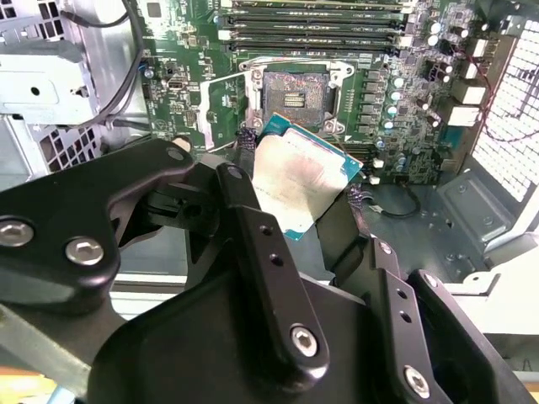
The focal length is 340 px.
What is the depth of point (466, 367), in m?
0.09
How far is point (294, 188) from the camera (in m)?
0.15
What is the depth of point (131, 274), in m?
0.24
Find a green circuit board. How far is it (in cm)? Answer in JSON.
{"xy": [345, 69], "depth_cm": 29.6}
